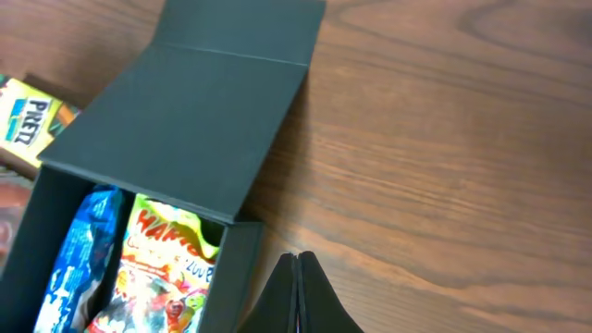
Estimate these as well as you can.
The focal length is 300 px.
**Question:** A stop to keep the blue pack from being dragged toward the gripper should go on which side of the blue pack, right or left, in the camera's view?
[A] left [B] right
**Answer:** [B]

**Question:** For someone facing the lens head-on, which arm, right or left, would have to reach across their body to touch the lid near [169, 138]?
[A] left [B] right
**Answer:** [A]

**Question:** In OpenGL-style texture coordinates with v = 0 at the bottom of the image, which has the greater v, the blue pack or the lid?
[A] the lid [B] the blue pack
**Answer:** [A]

**Question:** From the wrist camera's view, if the gripper slides left, is it moving away from or toward the lid?
[A] toward [B] away from
**Answer:** [A]

**Question:** If the blue pack were pushed directly away from the centre of the photo, which way would it move in the image, left or right?
[A] left [B] right
**Answer:** [A]

